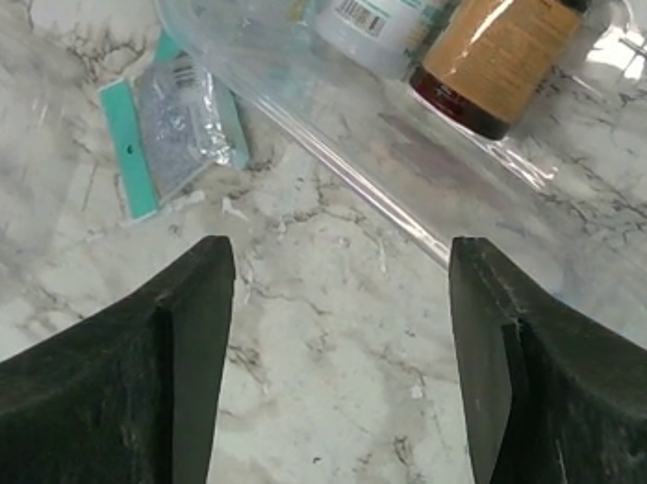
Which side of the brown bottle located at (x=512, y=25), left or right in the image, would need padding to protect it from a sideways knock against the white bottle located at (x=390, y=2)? left
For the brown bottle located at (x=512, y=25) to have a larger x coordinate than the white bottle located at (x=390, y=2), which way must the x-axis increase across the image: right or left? right
